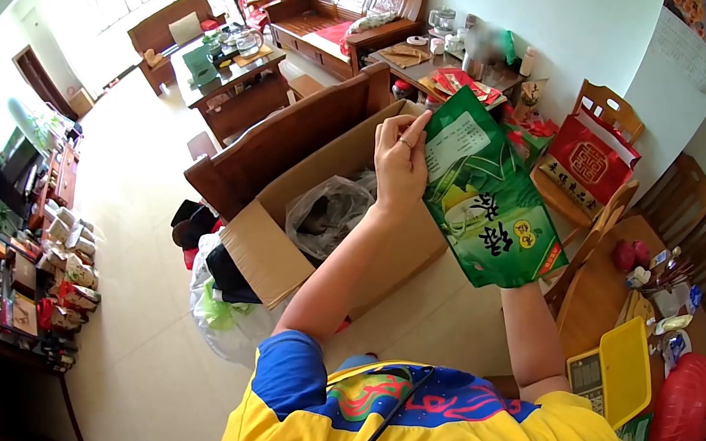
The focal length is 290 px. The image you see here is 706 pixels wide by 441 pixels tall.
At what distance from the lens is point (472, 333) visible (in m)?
1.343

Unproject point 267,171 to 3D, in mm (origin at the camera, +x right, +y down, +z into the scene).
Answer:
(-279, -162, 921)

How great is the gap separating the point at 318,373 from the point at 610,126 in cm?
160.6

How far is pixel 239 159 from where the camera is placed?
2.629ft

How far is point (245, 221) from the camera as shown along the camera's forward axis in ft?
2.578

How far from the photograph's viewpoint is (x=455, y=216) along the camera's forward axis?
38.5cm

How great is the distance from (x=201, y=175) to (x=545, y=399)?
0.908 metres

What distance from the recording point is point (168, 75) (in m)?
3.158

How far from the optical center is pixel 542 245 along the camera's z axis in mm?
323

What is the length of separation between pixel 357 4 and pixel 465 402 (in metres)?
2.990

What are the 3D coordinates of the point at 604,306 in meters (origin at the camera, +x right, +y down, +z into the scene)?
(0.767, 0.263, 0.608)

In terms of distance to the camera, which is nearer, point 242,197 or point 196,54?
point 242,197

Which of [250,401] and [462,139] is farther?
[462,139]

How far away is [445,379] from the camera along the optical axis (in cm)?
36.7

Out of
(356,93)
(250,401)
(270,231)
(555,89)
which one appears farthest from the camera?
(555,89)

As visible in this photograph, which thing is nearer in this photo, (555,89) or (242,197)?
(242,197)

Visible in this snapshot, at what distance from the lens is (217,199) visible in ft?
2.767

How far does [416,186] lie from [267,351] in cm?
27.7

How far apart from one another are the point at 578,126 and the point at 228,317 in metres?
1.663

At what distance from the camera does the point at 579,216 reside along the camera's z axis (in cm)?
112.7

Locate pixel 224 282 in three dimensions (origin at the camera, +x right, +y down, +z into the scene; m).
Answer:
(-0.458, 0.224, 0.959)

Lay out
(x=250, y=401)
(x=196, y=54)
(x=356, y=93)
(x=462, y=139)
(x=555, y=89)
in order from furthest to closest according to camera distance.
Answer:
1. (x=196, y=54)
2. (x=555, y=89)
3. (x=356, y=93)
4. (x=462, y=139)
5. (x=250, y=401)

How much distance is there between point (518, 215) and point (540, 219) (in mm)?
30
